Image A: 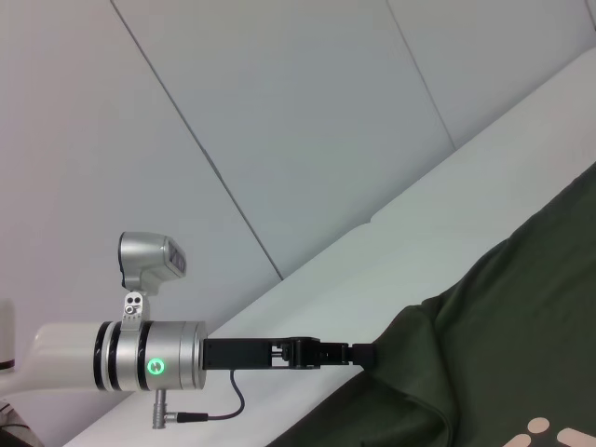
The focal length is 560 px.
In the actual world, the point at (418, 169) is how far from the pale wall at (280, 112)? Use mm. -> Around 270 mm, point to point.
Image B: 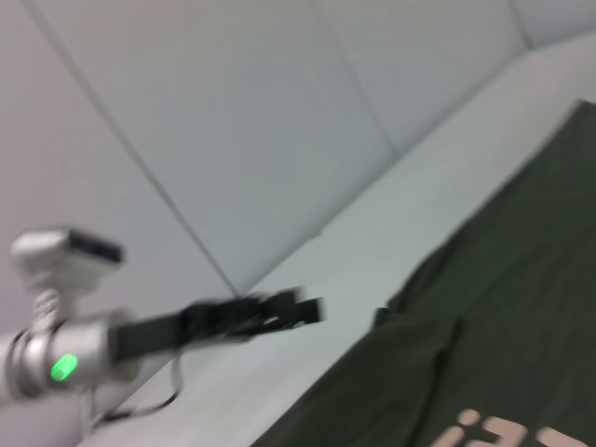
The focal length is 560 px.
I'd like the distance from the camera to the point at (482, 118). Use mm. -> Looks like 943 mm.
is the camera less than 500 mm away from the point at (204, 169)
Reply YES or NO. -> NO
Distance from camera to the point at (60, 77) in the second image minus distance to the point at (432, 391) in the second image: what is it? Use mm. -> The gap is 322 mm.
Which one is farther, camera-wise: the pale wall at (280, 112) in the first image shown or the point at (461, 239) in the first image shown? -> Farther: the pale wall at (280, 112) in the first image shown
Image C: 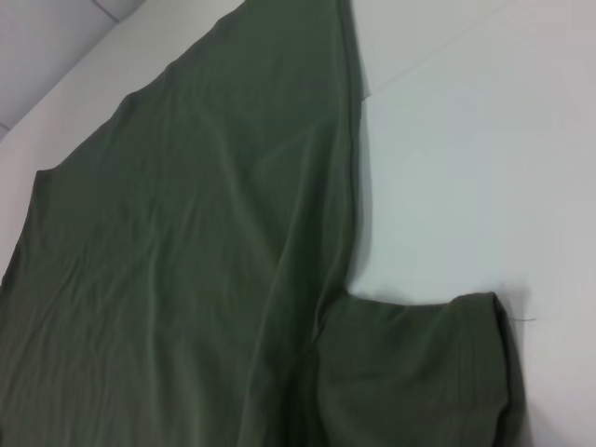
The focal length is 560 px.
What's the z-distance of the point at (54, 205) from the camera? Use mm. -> 714 mm.
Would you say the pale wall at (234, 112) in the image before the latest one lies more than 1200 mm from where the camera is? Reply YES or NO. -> NO
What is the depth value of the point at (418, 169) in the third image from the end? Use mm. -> Around 967 mm.
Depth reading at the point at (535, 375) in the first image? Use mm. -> It's roughly 400 mm from the lens.
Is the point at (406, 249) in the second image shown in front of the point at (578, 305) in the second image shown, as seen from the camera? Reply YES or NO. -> NO
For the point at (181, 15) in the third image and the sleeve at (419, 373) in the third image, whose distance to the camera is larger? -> The point at (181, 15) in the third image is further.
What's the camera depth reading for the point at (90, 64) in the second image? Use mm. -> The camera is 774 mm from the point at (90, 64) in the second image.
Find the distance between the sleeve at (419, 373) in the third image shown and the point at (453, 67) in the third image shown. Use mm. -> Estimated: 186 mm.
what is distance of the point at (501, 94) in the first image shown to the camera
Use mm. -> Estimated at 1022 mm.
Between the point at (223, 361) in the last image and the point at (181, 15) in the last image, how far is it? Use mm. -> Roughly 576 mm in a straight line.
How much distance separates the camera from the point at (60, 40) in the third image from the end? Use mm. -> Close to 718 mm.
